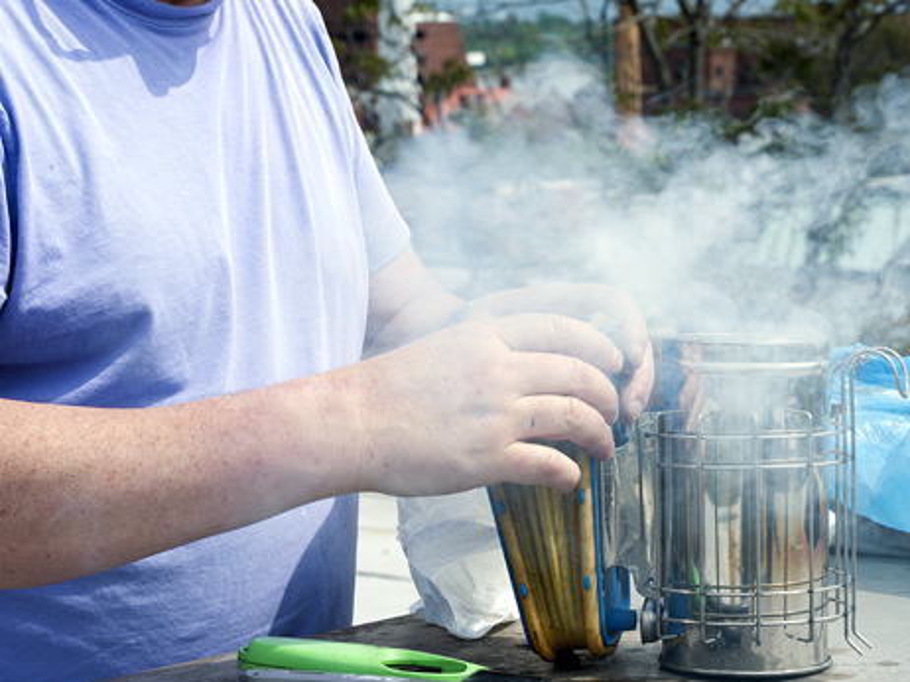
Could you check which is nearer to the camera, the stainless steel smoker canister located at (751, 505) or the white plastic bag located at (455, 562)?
The stainless steel smoker canister

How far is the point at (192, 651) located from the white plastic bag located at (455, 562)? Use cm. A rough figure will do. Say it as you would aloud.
Seventeen centimetres

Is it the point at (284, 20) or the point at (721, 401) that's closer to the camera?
The point at (721, 401)

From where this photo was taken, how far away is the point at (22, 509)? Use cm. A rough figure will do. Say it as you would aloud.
Seventy-three centimetres

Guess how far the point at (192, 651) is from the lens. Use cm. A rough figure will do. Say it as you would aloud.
Eighty-seven centimetres

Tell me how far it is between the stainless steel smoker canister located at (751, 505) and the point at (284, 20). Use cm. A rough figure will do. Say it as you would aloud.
Forty-five centimetres

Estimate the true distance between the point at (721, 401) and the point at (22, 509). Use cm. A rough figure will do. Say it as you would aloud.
Thirty-six centimetres

